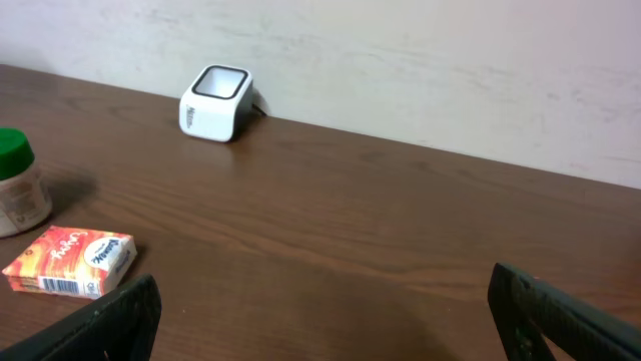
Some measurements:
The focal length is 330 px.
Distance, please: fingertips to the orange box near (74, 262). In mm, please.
244 millimetres
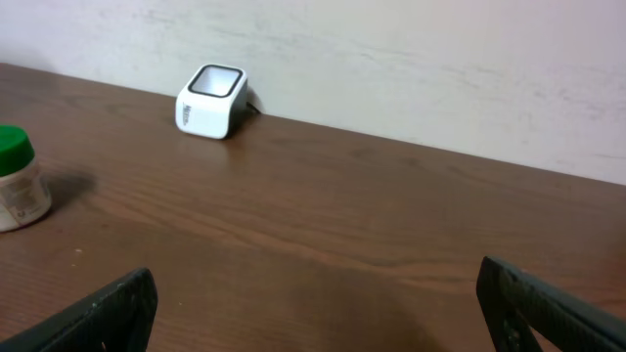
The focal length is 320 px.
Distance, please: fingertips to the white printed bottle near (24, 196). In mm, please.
327 millimetres
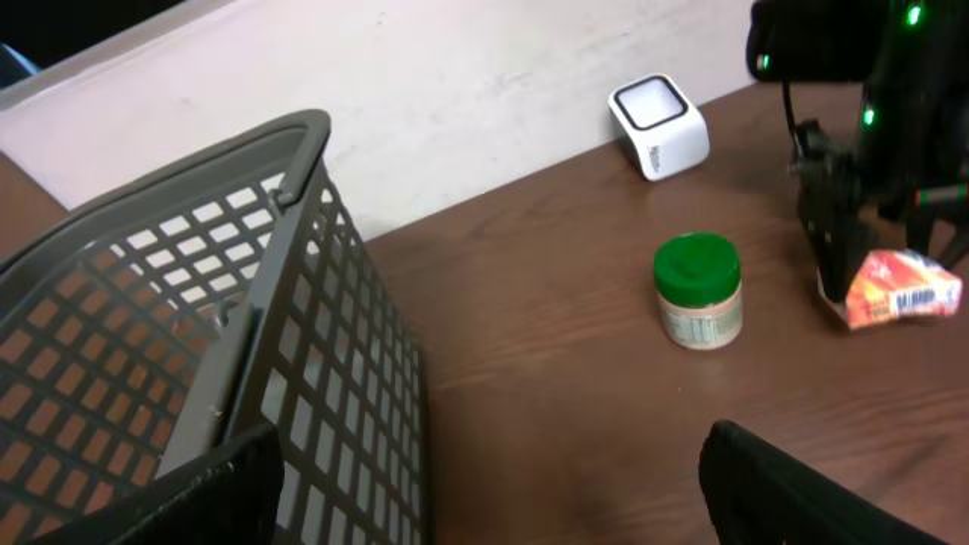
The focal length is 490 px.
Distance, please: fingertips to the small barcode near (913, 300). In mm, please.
369 millimetres
